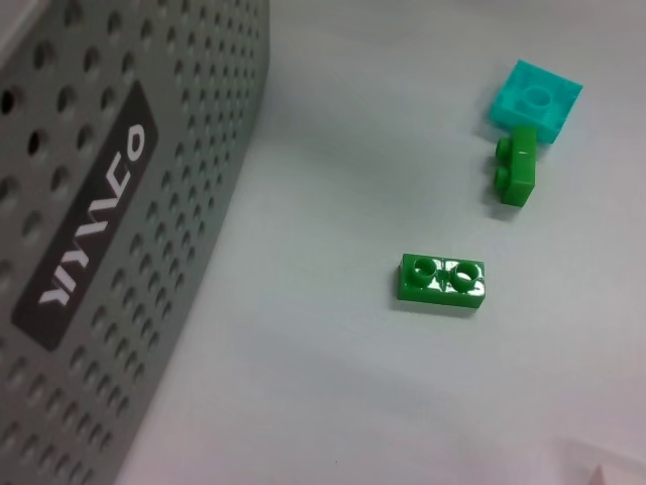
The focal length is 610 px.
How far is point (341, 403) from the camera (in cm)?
21.6
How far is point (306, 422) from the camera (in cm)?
21.2
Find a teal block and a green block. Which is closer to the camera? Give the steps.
Teal block: pixel (537, 98), depth ≈ 28.0 cm
Green block: pixel (429, 278), depth ≈ 22.8 cm
Comparison: 22.8 < 28.0
Closer to the camera: green block
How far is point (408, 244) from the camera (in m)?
0.249
